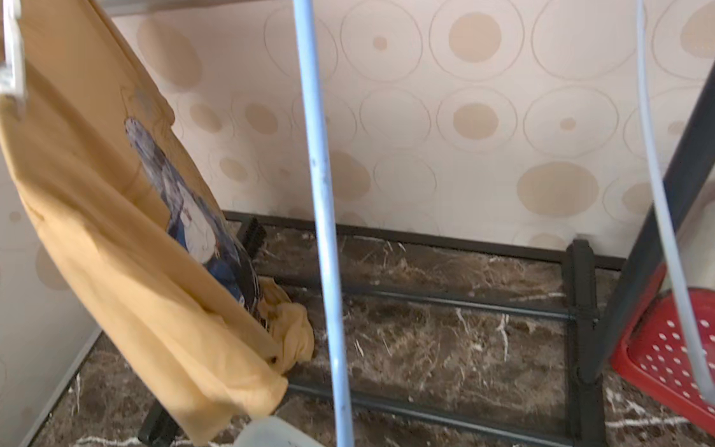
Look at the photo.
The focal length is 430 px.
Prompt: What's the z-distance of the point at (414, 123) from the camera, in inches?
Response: About 24.0 in

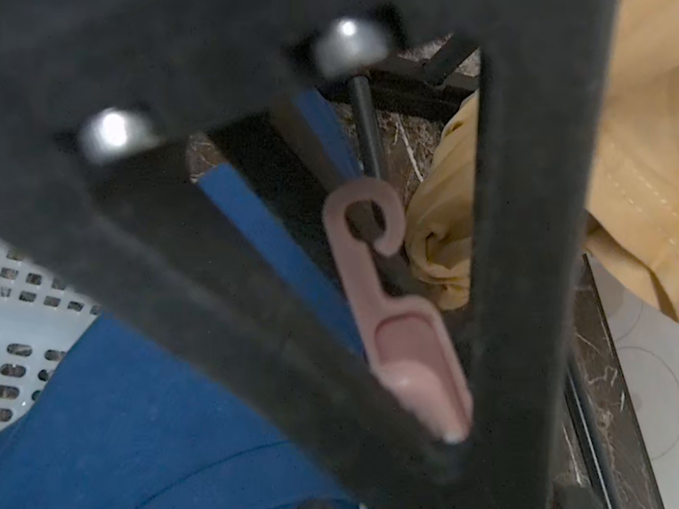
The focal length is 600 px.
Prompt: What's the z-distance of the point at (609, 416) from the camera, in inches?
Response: About 21.4 in

